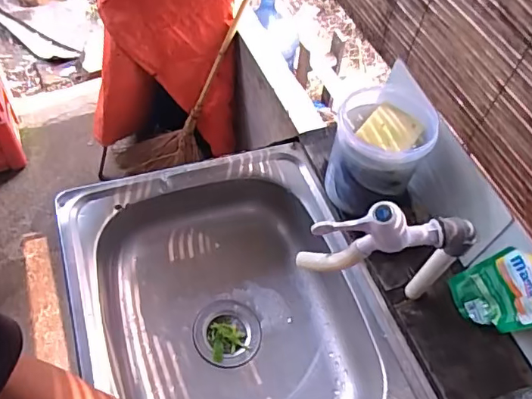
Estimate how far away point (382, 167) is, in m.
0.708
